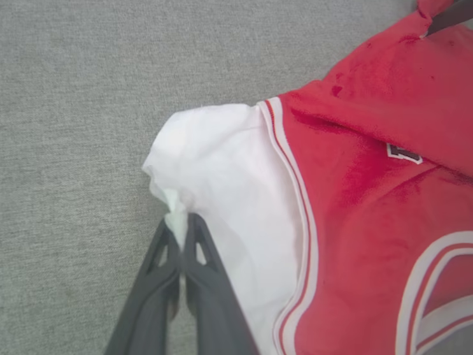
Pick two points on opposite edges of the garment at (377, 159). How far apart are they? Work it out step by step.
Physical size ≈ 20.0 cm
Opposite edges: (332, 69), (461, 326)
Size in the image = √((461 − 332)² + (326 − 69)²) = 288 px
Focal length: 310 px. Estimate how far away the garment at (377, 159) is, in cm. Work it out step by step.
Distance from the camera = focal length × physical size ÷ size in the image = 310 × 20.0 ÷ 288 = 21.5 cm
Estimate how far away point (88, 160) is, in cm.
17.7
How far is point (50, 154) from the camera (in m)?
0.174
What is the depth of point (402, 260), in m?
0.199
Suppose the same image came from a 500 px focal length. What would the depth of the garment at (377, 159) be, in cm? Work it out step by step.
Distance from the camera = focal length × physical size ÷ size in the image = 500 × 20.0 ÷ 288 = 34.7 cm
